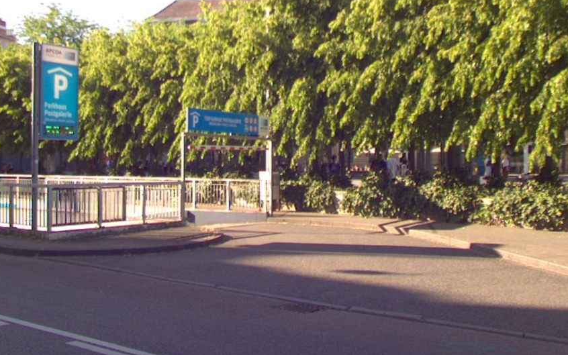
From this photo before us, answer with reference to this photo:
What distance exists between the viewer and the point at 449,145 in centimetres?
1597

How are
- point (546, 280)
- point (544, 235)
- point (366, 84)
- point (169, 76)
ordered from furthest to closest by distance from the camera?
point (169, 76)
point (366, 84)
point (544, 235)
point (546, 280)

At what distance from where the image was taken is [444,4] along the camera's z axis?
16.5m

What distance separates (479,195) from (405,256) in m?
5.40

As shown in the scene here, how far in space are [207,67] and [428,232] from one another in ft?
36.3

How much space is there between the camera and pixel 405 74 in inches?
677

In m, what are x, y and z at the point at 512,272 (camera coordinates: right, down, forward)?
(3.33, 1.35, 10.40)

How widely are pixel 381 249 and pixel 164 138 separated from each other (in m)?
14.9

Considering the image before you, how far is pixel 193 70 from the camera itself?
25115 millimetres

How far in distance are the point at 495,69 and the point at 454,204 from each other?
335 centimetres

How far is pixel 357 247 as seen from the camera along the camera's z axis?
13101 millimetres

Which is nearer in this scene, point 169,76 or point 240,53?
point 240,53

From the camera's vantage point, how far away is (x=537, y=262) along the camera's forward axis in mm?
11095

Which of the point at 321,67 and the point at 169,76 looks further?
the point at 169,76

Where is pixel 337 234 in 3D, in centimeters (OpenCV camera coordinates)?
(120, 127, 1582)

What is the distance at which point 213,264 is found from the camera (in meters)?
10.9

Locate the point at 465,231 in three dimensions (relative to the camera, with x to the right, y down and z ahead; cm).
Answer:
(381, 112, 1487)

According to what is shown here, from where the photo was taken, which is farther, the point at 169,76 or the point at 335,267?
the point at 169,76

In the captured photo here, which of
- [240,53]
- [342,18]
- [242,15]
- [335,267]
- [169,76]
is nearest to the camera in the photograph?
[335,267]

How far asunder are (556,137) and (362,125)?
16.4 ft

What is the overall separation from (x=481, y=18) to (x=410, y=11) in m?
2.84

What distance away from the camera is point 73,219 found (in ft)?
44.3

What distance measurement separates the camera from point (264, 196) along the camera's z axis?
64.4ft
